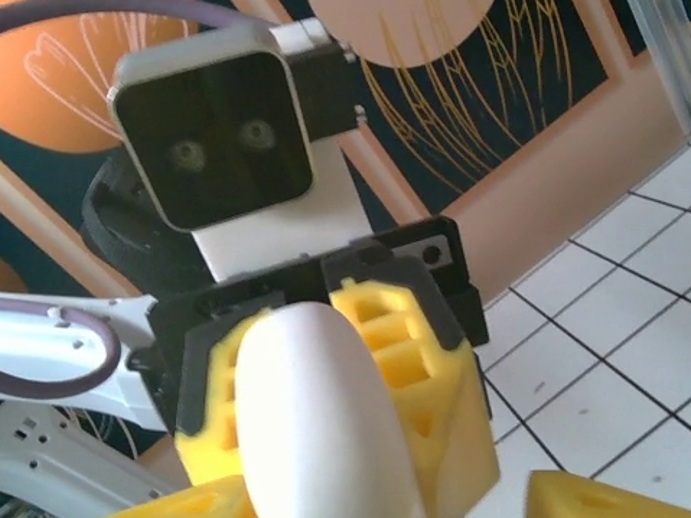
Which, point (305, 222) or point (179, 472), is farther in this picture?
point (179, 472)

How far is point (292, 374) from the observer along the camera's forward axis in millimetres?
80

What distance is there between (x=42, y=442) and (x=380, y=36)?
0.553 meters

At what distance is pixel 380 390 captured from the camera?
0.275 ft

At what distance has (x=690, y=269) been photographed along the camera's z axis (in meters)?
0.559

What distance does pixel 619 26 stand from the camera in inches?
29.51

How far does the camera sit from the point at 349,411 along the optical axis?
7.6cm

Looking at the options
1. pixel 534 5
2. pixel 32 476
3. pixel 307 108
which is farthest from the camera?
pixel 534 5

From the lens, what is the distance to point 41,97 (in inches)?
25.40

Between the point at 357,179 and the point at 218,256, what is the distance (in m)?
0.576

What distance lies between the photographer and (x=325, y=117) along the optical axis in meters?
0.159

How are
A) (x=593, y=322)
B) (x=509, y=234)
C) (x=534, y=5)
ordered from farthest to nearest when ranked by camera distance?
1. (x=509, y=234)
2. (x=534, y=5)
3. (x=593, y=322)

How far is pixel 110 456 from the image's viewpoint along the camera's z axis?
0.451m

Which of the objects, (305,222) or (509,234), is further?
(509,234)

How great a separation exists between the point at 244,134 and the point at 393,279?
0.168 feet

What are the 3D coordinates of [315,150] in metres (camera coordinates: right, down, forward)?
(-0.008, -0.031, 0.166)

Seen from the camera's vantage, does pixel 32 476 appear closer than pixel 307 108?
No

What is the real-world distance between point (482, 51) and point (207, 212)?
659mm

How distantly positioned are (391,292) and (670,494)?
15.41 inches

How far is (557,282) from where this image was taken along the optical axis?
0.682 metres

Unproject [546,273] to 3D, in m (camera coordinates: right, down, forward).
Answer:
(0.255, 0.018, 0.709)

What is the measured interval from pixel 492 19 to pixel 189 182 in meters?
0.672

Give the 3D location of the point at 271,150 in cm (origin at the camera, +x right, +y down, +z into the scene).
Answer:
(-1.8, -2.7, 14.8)
